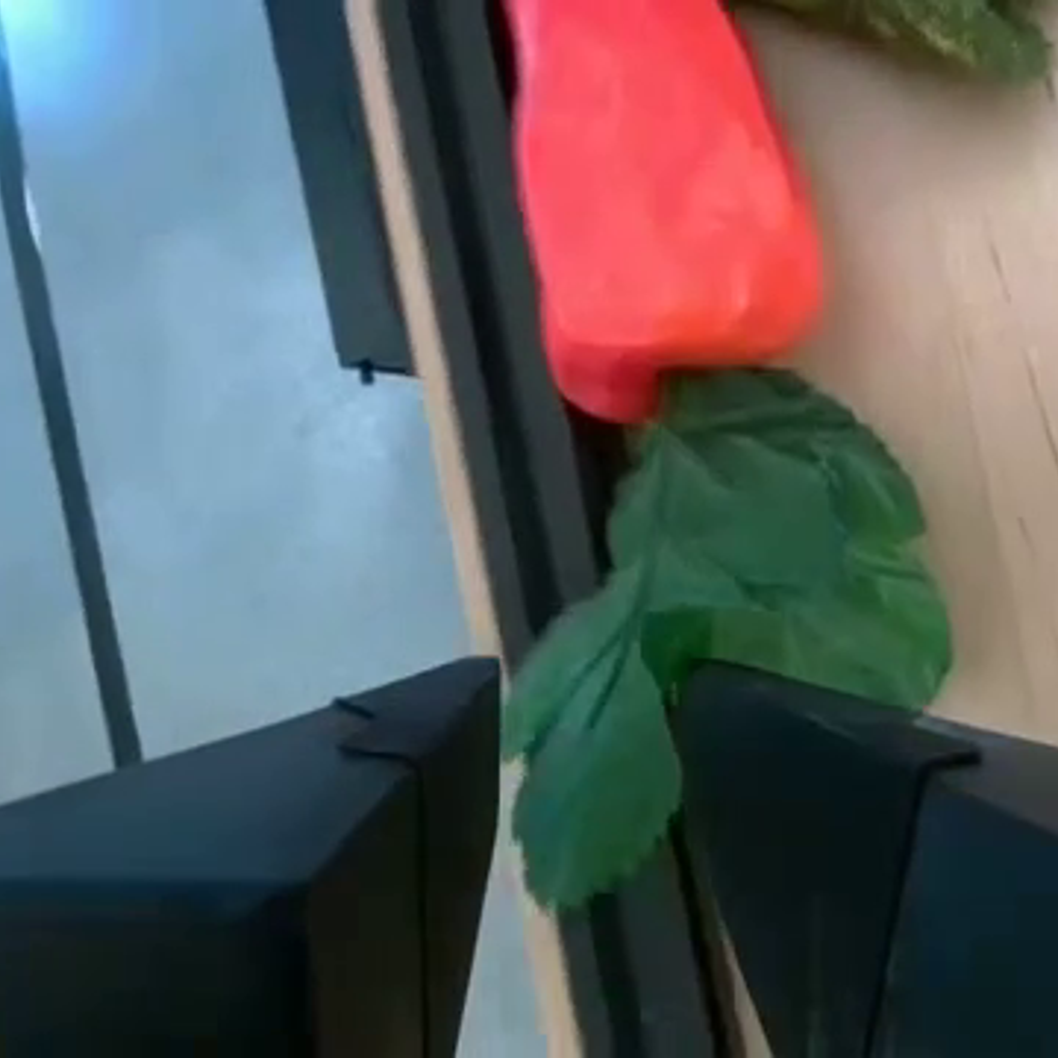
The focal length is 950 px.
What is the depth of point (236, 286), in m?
1.28
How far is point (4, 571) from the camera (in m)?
1.58
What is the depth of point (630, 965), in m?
0.15
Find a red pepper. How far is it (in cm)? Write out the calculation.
Location: (665, 207)
Endpoints: (527, 219), (796, 172)
Size in the image = √((796 - 527)² + (219 - 172)²) = 273 px
Actual size ≈ 3.4 cm
Depth = focal length × actual size / size in the image = 950 × 3.4 / 273 = 11.8 cm
